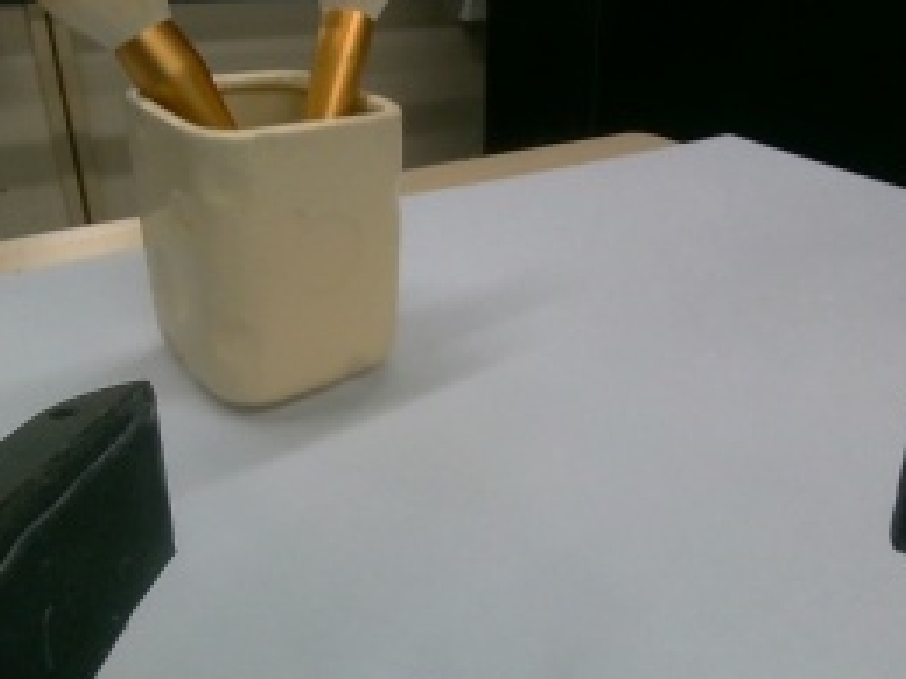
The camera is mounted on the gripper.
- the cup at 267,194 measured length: 0.135 meters.
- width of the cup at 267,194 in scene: 0.095 meters.
